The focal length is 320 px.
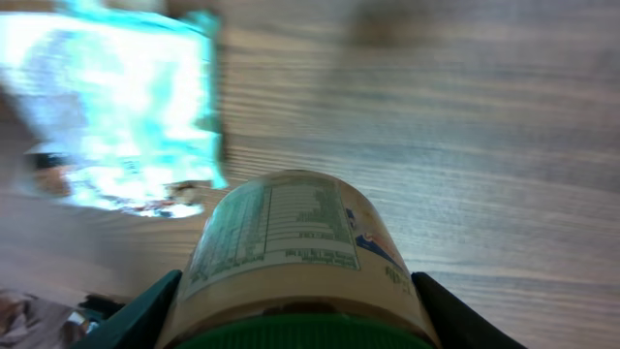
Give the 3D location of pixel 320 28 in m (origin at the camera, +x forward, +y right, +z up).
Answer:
(0.172, 0.007, 0.079)

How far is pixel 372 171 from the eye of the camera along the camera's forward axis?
0.211 metres

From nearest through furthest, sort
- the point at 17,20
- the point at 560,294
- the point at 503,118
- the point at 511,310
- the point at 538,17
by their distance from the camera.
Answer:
the point at 538,17 < the point at 503,118 < the point at 17,20 < the point at 560,294 < the point at 511,310

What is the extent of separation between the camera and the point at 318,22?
0.171 m

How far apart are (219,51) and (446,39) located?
0.432ft

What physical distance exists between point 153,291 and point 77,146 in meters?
0.204

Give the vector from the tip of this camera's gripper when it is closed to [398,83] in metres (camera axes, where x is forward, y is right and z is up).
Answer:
(0.081, 0.051, 0.085)

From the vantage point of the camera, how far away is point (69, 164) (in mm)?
252

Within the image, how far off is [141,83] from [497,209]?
229 mm

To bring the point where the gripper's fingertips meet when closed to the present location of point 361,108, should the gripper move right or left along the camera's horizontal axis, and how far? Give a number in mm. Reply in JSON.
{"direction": "right", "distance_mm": 33}

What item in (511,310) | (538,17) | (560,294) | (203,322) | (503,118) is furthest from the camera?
(511,310)

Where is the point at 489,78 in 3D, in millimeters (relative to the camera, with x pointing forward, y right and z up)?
(160, 94, 49)

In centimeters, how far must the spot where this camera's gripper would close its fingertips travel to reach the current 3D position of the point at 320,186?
3.1

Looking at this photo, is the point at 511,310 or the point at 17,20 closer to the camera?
the point at 17,20

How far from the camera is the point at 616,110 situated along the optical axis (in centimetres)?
15.2

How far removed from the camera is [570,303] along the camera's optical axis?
22.1 cm

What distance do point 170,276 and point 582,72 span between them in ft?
0.640

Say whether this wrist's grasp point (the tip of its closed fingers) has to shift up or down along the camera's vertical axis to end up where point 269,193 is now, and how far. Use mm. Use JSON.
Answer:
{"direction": "up", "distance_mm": 29}

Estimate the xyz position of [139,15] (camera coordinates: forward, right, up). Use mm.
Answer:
(161, -87, 82)

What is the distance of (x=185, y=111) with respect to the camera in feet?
0.646

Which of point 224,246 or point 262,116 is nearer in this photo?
point 224,246

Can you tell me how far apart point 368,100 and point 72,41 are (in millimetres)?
189

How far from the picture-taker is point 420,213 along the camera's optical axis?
21.8cm

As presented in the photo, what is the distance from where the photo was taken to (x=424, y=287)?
0.267 feet

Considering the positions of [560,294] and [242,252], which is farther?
[560,294]

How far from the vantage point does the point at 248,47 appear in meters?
0.190

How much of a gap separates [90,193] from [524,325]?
0.370 meters
